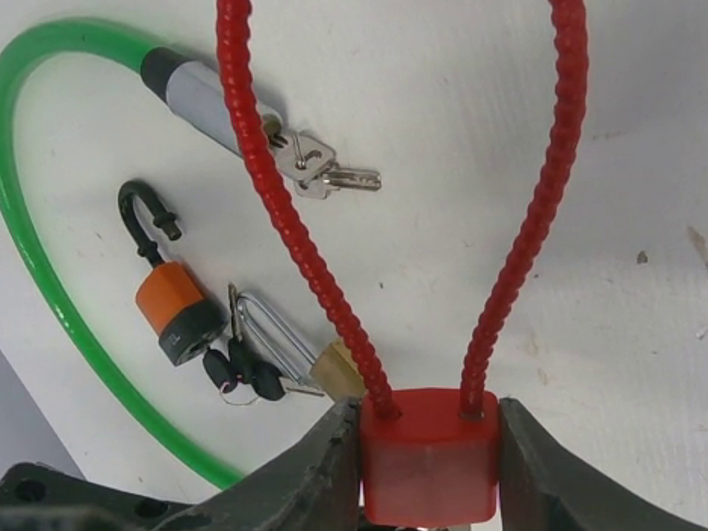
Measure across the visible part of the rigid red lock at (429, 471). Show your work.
Physical size ≈ 3.4 cm
Opposite edges: (429, 389), (429, 527)
Size in the image = 527 − 389 = 138 px
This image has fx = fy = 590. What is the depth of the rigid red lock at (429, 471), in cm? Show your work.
Depth = focal length × physical size ÷ size in the image = 590 × 3.4 ÷ 138 = 14.5 cm
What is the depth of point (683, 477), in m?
0.203
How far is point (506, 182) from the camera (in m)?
0.183
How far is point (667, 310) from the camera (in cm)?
17.6
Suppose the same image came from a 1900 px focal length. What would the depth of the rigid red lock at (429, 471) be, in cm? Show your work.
Depth = focal length × physical size ÷ size in the image = 1900 × 3.4 ÷ 138 = 46.8 cm
